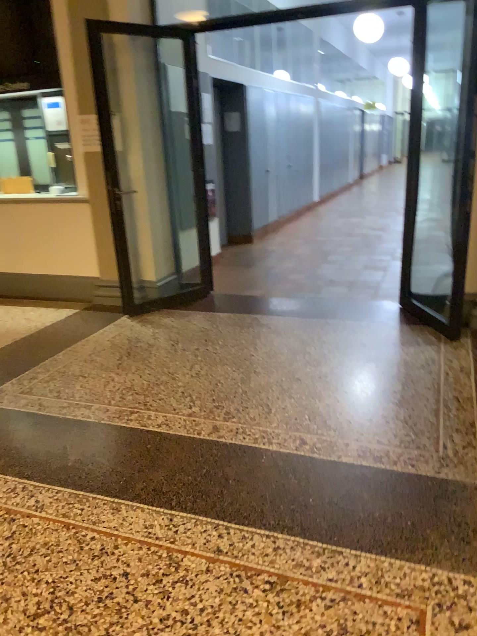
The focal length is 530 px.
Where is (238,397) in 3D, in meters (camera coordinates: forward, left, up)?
(3.03, -0.01, -0.50)

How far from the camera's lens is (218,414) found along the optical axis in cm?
285

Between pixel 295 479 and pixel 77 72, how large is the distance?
154 inches

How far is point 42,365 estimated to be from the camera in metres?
3.61

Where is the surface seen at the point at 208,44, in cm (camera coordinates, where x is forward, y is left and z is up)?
(475, 26, 239)

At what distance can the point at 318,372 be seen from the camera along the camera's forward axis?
3291 millimetres

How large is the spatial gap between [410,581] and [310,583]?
1.05 feet

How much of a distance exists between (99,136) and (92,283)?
1.31 m

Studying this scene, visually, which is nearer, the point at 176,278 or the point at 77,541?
the point at 77,541

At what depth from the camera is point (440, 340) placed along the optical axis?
12.2 feet

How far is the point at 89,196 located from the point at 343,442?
3377 millimetres

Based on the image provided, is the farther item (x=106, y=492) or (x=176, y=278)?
(x=176, y=278)

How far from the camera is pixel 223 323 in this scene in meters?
4.22

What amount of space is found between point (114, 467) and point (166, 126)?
3.44m

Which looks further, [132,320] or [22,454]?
[132,320]

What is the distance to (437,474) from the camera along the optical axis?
2238 millimetres

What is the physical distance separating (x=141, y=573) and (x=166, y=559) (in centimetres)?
10

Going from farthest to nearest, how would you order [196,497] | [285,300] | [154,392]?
[285,300], [154,392], [196,497]

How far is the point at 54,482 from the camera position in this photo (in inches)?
91.2

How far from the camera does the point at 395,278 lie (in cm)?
473

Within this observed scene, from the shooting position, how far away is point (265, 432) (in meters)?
2.67

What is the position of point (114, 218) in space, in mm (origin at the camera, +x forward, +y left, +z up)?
(4621, 1076, 807)

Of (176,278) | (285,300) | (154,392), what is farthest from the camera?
(176,278)
